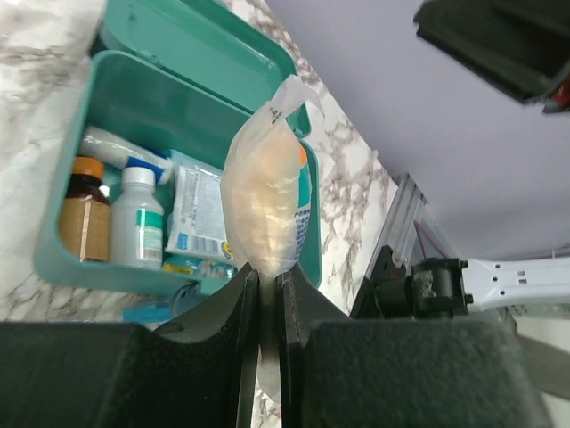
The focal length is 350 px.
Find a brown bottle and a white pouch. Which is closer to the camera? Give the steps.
Brown bottle: at (85, 209), depth ≈ 27.6 cm
White pouch: at (265, 220), depth ≈ 12.2 cm
Comparison: 12.2 < 27.6
Closer: white pouch
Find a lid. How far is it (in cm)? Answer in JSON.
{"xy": [194, 39], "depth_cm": 36.3}
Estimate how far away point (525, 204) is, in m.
0.680
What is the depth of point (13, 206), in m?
0.283
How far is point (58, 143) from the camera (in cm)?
31.8
